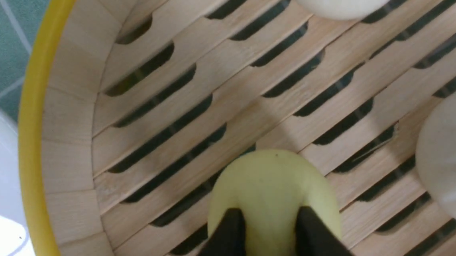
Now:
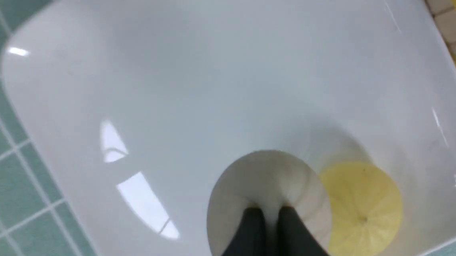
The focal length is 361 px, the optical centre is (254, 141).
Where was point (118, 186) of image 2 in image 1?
out of view
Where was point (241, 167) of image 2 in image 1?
moved
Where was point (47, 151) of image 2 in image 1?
out of view
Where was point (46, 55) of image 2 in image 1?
out of view
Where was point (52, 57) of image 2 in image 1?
out of view
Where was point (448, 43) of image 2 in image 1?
out of view
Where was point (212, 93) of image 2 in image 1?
out of view
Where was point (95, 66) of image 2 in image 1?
out of view
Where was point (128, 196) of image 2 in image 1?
out of view
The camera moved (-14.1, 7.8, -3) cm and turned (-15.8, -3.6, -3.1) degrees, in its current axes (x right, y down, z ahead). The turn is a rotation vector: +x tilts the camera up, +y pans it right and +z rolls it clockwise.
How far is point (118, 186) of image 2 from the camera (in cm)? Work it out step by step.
In image 1: out of view, so can't triangulate
Estimated depth ≈ 24.7 cm
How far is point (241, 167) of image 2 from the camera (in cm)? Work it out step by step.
In image 1: it moved, so can't triangulate
Estimated depth ≈ 12.2 cm
